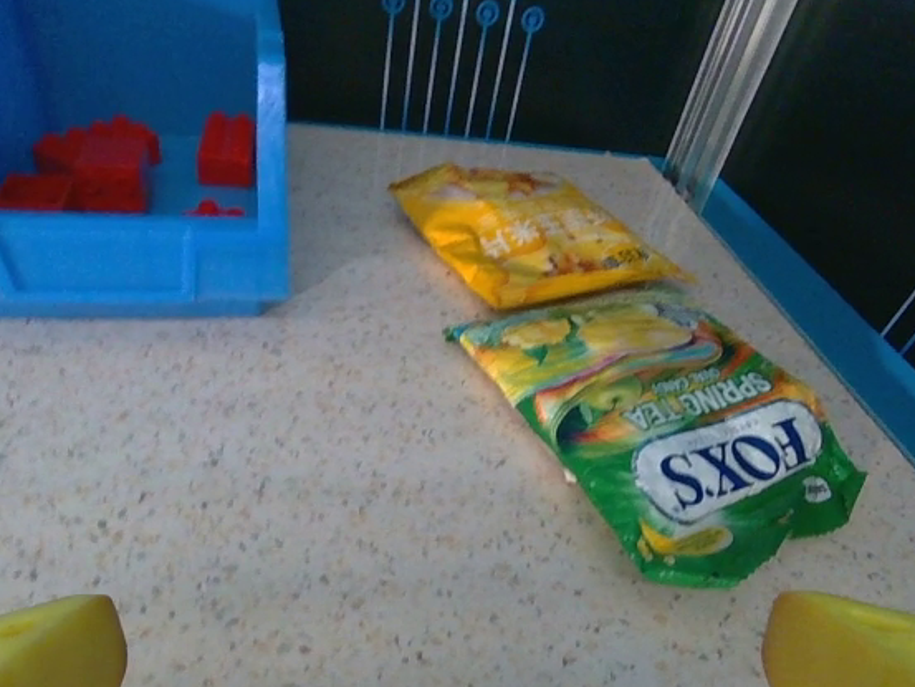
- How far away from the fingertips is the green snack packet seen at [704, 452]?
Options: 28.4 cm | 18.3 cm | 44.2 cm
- 18.3 cm
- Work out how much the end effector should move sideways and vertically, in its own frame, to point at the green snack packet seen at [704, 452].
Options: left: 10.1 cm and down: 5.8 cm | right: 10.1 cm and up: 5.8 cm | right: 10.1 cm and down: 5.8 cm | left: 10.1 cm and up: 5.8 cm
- right: 10.1 cm and down: 5.8 cm
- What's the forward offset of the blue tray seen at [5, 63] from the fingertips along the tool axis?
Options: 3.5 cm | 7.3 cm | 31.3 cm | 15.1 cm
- 31.3 cm
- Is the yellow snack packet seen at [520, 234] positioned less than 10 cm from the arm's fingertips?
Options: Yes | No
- No
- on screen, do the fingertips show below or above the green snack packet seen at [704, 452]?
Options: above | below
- below
